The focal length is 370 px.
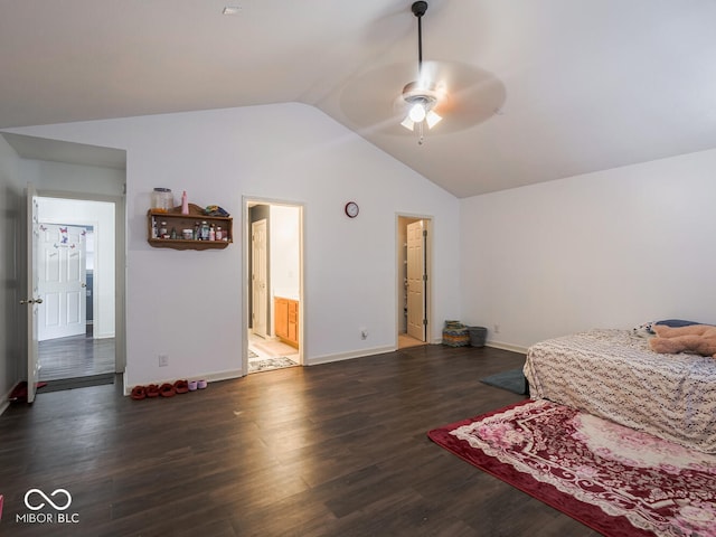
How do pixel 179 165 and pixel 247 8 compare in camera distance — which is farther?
pixel 179 165

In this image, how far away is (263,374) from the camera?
442 centimetres

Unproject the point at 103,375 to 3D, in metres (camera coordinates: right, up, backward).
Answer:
(-3.06, -1.28, -4.39)

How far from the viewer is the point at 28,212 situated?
332 centimetres

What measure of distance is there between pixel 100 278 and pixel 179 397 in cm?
450

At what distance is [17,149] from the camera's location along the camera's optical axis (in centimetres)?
362

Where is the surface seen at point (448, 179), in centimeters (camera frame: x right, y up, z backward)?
(143, 141, -580)

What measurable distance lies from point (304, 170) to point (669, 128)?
3.93 metres

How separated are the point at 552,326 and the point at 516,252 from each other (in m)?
1.18

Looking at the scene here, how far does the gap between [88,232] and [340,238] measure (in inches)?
215

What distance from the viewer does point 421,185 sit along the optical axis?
5914mm

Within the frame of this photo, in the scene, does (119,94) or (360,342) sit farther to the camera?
(360,342)

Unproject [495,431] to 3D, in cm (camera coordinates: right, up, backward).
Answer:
(105, -125, -281)

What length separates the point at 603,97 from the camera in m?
3.39

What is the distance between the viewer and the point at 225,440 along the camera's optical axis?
107 inches

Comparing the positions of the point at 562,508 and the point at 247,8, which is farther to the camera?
the point at 247,8

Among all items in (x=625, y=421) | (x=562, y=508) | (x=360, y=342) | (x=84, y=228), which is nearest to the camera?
(x=562, y=508)

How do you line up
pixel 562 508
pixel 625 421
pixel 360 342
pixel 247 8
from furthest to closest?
1. pixel 360 342
2. pixel 625 421
3. pixel 247 8
4. pixel 562 508

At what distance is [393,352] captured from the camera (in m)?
5.44

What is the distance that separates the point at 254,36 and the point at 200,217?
1932 mm

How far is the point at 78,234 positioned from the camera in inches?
276

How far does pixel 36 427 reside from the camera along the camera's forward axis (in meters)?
2.94

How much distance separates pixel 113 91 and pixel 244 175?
1544 millimetres
